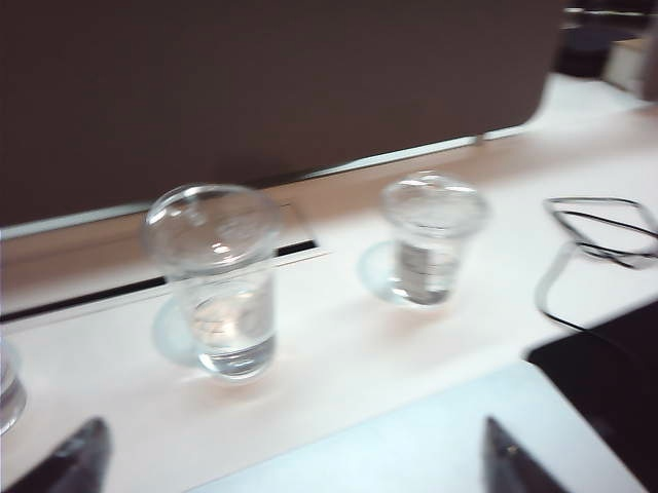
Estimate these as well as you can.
Q: Fingertips to the cup near (209,235): how far?
A: Approx. 24.5 centimeters.
